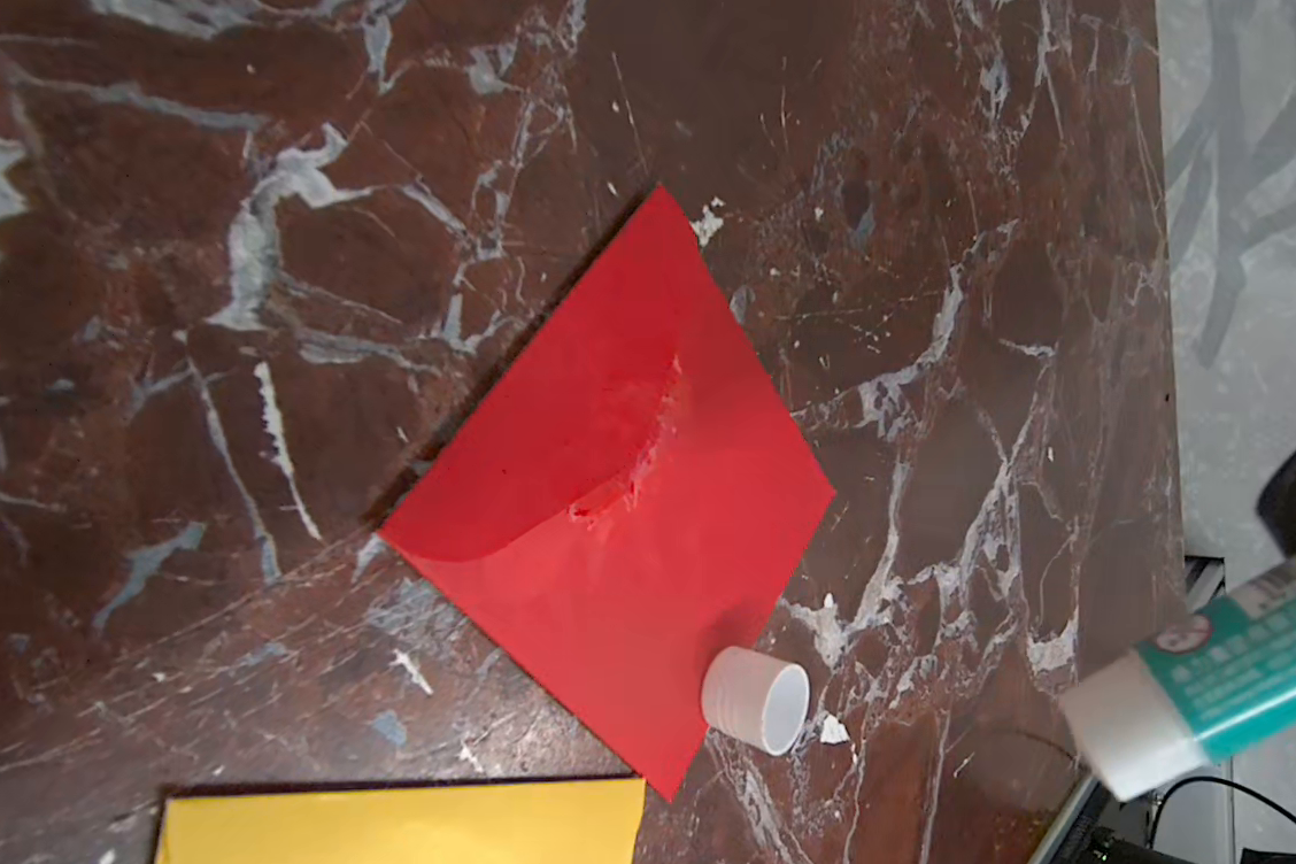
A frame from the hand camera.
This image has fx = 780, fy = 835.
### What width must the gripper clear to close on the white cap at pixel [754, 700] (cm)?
My estimate is 3.0 centimetres.

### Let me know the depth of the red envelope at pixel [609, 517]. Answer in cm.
Looks like 19.2 centimetres.

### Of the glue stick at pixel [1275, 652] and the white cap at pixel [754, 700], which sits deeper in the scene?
The white cap is further away.

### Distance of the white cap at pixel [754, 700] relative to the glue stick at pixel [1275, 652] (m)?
Roughly 0.119 metres in a straight line.

